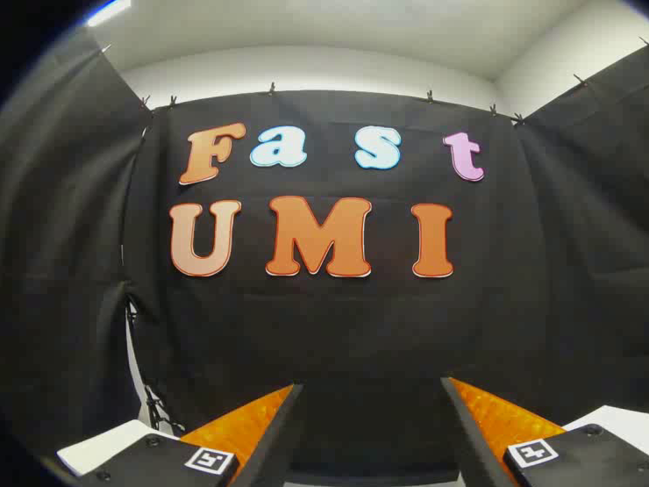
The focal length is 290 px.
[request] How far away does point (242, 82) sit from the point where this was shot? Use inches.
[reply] ~85.4 in
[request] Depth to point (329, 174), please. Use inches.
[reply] ~44.9 in
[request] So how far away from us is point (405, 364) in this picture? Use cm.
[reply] ~96.7 cm
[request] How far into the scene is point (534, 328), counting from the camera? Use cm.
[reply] ~92.3 cm
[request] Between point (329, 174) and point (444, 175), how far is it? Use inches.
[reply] ~19.9 in
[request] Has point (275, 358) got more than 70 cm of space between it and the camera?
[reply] Yep
